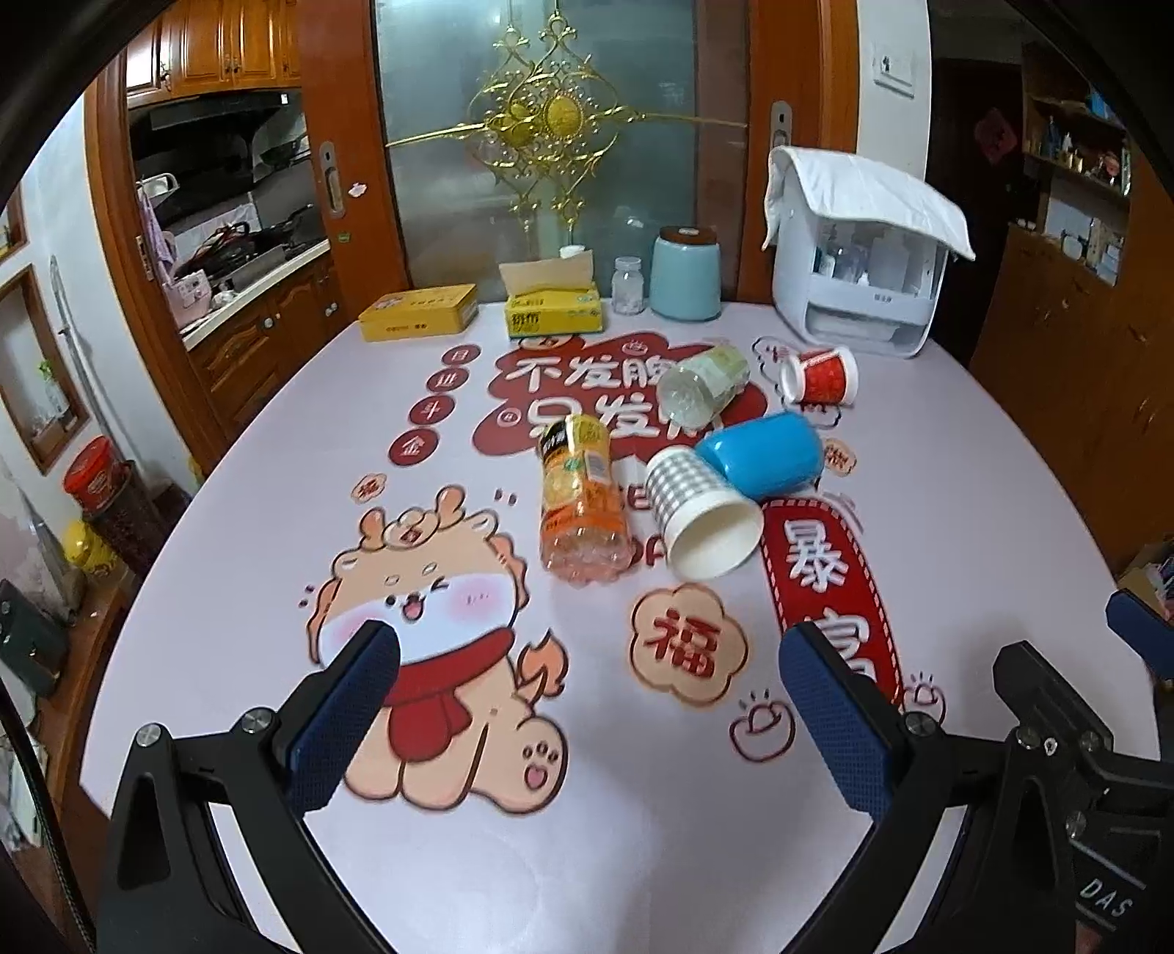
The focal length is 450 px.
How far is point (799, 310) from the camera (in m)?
0.565
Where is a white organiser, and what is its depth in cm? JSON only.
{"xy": [859, 286], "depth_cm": 49.0}
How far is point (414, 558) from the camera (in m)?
0.344
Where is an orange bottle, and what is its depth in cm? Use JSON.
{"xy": [580, 503], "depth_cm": 29.8}
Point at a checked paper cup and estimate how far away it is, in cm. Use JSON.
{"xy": [701, 510], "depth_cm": 27.9}
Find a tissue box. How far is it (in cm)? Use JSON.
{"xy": [555, 304], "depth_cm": 58.2}
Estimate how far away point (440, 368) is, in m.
0.569
